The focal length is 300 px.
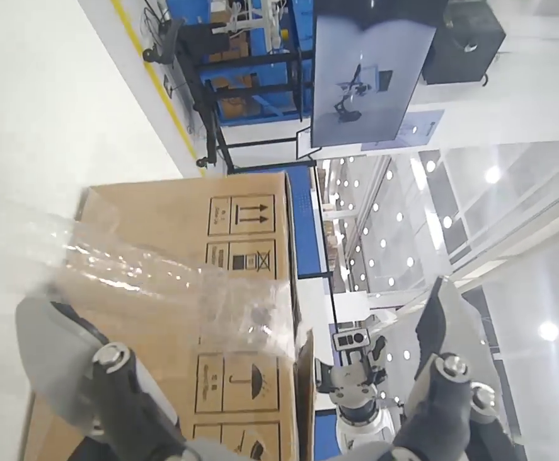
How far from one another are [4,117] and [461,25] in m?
3.767

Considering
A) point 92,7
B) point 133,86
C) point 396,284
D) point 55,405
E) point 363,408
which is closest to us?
point 55,405

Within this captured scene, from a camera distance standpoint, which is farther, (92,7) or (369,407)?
(92,7)

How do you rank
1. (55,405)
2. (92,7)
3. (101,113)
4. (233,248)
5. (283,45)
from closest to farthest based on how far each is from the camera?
(55,405)
(233,248)
(101,113)
(92,7)
(283,45)

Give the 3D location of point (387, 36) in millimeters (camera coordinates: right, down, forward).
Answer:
(727, -1299, 2110)

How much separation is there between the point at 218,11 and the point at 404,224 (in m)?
5.142

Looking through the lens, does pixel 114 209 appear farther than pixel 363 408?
No

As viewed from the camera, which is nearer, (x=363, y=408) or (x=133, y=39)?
(x=363, y=408)

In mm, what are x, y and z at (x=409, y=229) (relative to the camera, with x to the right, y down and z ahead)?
(2718, -33, 6223)

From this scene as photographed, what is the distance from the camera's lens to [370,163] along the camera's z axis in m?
5.822

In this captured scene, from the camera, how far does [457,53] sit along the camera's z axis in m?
2.944

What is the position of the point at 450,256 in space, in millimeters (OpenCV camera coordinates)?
(3281, 478, 5594)

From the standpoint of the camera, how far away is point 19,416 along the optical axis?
0.156 m

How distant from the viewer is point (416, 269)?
6.283 m

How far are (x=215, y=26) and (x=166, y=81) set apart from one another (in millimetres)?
503

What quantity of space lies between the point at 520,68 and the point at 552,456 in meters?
5.498

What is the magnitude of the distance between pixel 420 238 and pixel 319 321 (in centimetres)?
386.9

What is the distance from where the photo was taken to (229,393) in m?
0.163

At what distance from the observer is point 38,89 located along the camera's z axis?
0.688 feet

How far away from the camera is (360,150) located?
11.893 feet

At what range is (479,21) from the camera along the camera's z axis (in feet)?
9.490

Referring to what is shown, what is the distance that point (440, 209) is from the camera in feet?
18.299

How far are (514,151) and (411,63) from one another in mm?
3151
